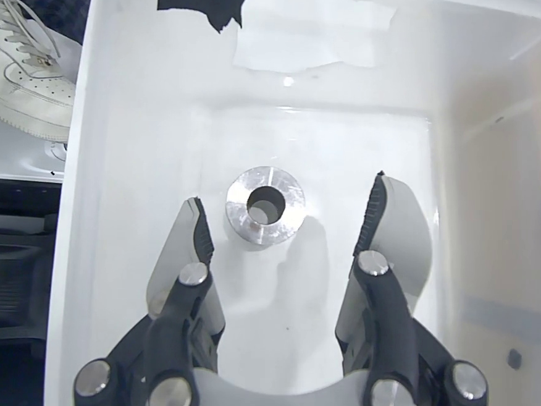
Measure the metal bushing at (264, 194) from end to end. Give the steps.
Real size ≈ 3.8 cm
Endpoints: (263, 166), (267, 245)
Size in the image = √((267 − 263)² + (245 − 166)²) = 79 px
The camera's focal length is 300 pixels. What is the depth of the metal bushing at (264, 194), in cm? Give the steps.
Depth = focal length × real size / size in the image = 300 × 3.8 / 79 = 14.4 cm
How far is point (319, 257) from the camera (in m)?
0.190
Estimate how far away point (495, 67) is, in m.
0.153
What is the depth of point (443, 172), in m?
0.203
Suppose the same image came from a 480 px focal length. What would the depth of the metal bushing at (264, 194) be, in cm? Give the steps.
Depth = focal length × real size / size in the image = 480 × 3.8 / 79 = 23.1 cm
